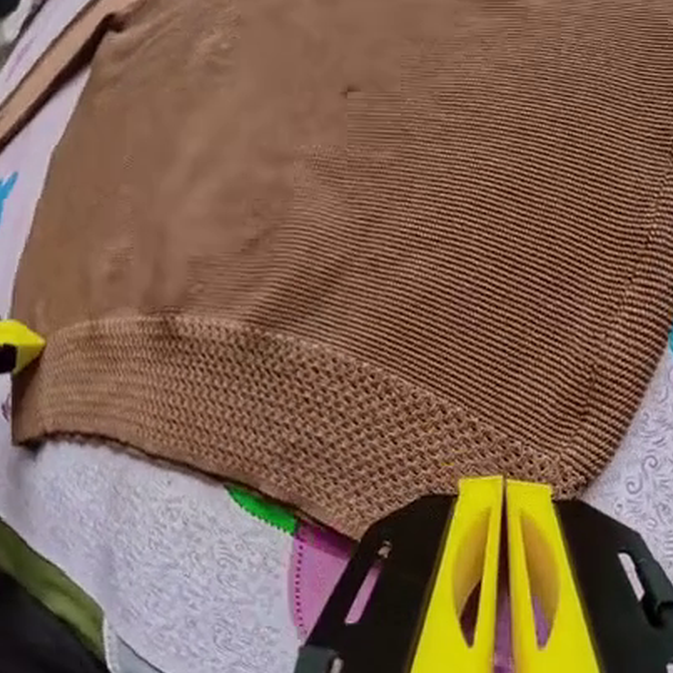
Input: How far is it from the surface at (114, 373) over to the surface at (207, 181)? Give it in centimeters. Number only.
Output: 12.6
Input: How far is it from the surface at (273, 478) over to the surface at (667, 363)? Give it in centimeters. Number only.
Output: 18.4
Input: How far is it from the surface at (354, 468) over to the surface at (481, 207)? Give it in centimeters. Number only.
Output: 12.5
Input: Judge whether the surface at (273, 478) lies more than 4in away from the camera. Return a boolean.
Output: true
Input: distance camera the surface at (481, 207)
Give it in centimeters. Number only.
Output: 20.0
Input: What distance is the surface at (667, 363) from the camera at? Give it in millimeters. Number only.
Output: 154
